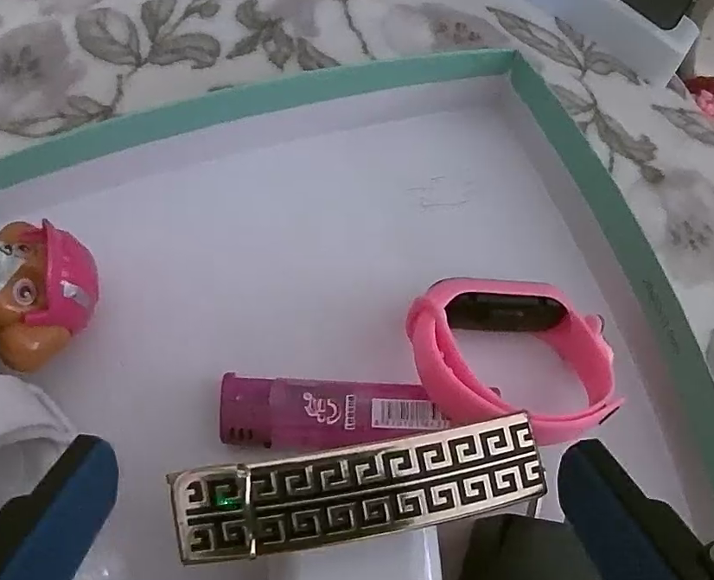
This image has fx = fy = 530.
Taking depth into account, the spot at pixel (16, 504) and the spot at pixel (422, 210) are fifteen centimetres apart.
The scene depth at the spot at pixel (245, 319) is sixteen centimetres.
The spot at pixel (86, 537) and the spot at pixel (379, 179) are fifteen centimetres apart.
The spot at pixel (16, 504) lies at roughly seven centimetres from the camera.
Out of the spot at pixel (422, 210) and the spot at pixel (194, 549), closest to the camera is the spot at pixel (194, 549).
Between the spot at pixel (379, 179) and the spot at pixel (86, 537), the lens is nearest to the spot at pixel (86, 537).
The spot at pixel (382, 265) lies at a distance from the spot at pixel (245, 319) of about five centimetres.
The camera sees the spot at pixel (382, 265) at a depth of eighteen centimetres.
